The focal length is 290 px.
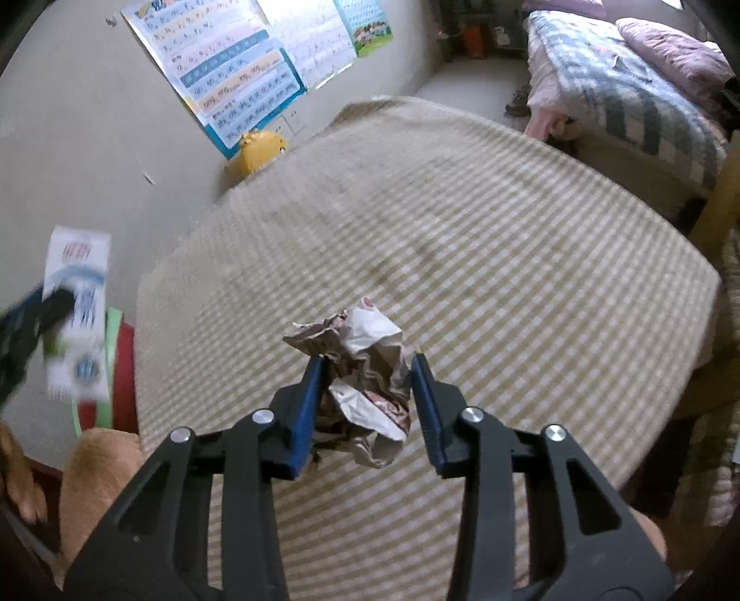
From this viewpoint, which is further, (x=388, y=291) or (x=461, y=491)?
(x=388, y=291)

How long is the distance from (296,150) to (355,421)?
39.5cm

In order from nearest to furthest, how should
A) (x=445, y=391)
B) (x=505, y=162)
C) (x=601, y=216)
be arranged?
1. (x=445, y=391)
2. (x=601, y=216)
3. (x=505, y=162)

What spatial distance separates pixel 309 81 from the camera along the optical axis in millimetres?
769

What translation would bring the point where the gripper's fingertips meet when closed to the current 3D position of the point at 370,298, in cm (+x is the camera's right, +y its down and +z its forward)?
(0.0, -3.1, 7.4)

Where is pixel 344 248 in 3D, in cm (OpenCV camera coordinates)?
(-2.0, -3.6, 23.9)

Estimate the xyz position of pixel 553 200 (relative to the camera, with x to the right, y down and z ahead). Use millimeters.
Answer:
(154, -74, 191)

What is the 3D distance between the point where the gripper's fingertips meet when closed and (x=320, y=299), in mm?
101

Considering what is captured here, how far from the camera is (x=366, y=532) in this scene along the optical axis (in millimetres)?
120

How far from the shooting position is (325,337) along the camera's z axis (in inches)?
4.60

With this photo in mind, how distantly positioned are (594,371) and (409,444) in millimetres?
118

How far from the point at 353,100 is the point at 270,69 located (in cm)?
43.0

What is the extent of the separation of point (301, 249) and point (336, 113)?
929mm

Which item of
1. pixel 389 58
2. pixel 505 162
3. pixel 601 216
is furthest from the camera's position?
pixel 389 58

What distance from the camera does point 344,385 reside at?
0.11m

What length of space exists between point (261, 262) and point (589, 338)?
0.28 meters

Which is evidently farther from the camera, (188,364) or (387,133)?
(387,133)

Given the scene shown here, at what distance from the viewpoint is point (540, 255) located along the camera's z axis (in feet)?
0.57

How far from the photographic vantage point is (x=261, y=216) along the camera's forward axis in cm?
31.3

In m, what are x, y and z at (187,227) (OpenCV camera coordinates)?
(-0.458, -0.160, 0.603)

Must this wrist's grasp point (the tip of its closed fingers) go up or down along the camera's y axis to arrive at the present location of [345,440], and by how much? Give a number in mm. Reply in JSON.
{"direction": "down", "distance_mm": 26}

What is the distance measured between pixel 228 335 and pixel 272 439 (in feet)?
0.62

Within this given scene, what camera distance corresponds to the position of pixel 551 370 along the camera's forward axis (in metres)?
0.14

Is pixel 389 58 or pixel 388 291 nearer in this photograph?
pixel 388 291

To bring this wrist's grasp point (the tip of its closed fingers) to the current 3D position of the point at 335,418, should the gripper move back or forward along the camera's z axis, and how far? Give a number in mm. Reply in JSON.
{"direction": "back", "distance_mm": 20}

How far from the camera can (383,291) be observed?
0.664ft

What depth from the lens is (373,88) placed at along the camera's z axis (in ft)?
3.46
